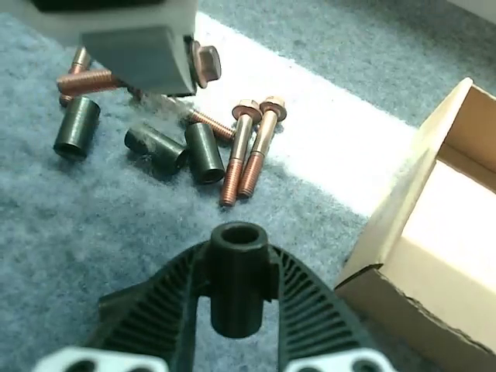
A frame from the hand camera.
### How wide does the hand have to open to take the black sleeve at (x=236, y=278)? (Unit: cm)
2.0 centimeters

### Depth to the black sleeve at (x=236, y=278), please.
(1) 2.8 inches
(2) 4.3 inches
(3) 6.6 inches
2

